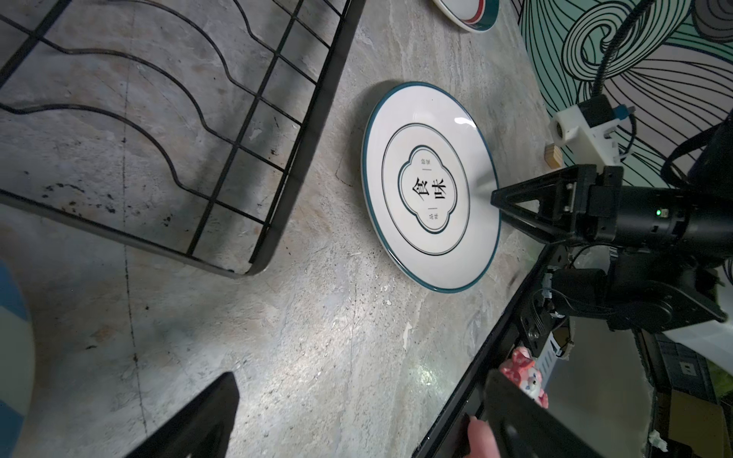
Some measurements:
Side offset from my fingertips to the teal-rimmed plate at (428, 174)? 7.6 centimetres to the right
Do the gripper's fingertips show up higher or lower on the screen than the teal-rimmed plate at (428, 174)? lower
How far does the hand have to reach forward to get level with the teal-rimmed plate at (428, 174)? 21.4 centimetres
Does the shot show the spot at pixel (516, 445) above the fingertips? no
